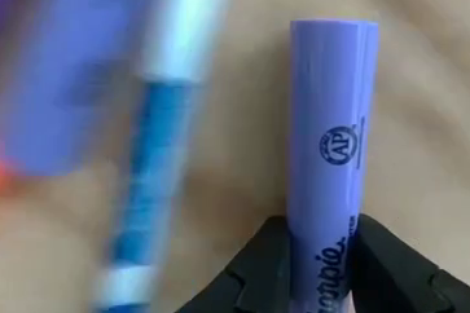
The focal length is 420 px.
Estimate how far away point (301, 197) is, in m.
0.09
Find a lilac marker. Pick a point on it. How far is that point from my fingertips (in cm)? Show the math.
Where the fingertips would meet: pixel (321, 231), depth ~ 10.9 cm
Lilac marker: pixel (333, 44), depth ~ 7.8 cm
Ahead = object depth - fingertip depth = 7.8 - 10.9 = -3.1 cm
Right of the fingertips ~ -0.1 cm
Down from the fingertips ~ -4.0 cm
Straight-line distance = sqrt(ahead**2 + right**2 + down**2) = sqrt((-3.1)**2 + (-0.1)**2 + (-4.0)**2) = 5.1 cm
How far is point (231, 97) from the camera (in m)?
0.10
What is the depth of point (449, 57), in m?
0.10
